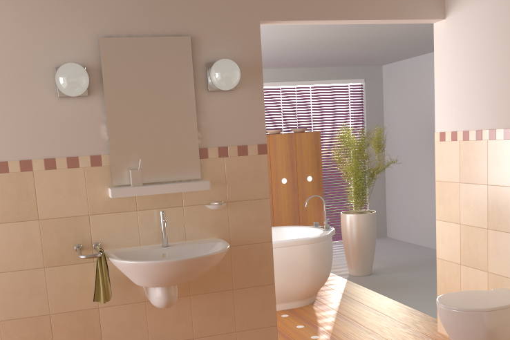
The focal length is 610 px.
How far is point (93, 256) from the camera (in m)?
3.257
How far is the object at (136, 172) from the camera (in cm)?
338.5
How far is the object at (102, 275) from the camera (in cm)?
330.9
